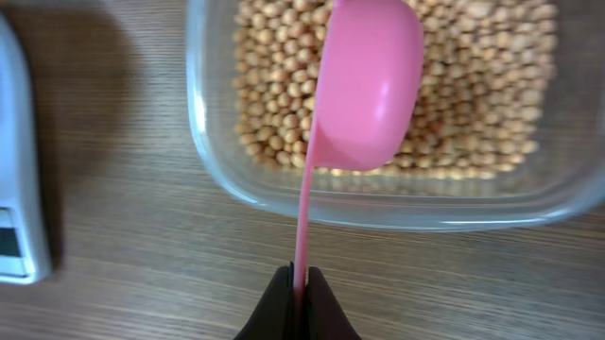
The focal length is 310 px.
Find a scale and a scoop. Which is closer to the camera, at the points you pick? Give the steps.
Scale: pixel (24, 244), depth ≈ 21.8 cm
Scoop: pixel (371, 72), depth ≈ 9.6 cm
Compare the depths: 9.6 < 21.8
Answer: scoop
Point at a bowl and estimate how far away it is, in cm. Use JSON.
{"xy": [536, 195], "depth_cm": 10.8}
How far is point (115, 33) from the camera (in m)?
0.207
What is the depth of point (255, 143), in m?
0.151
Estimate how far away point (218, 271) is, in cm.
20.9
